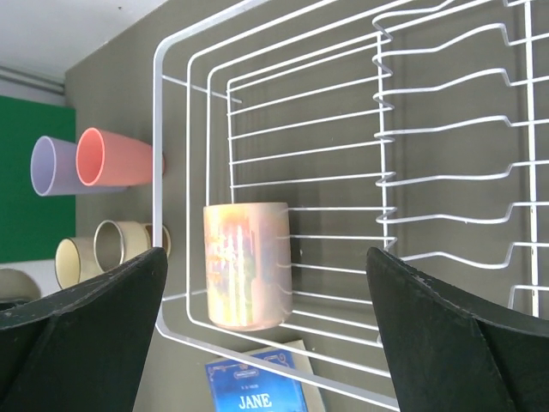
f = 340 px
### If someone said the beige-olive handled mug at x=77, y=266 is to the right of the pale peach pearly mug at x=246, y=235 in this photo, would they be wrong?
yes

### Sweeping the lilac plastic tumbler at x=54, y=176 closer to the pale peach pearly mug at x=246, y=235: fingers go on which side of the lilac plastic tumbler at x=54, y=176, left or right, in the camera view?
left

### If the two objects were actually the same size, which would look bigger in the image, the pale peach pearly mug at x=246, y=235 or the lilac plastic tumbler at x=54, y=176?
the pale peach pearly mug

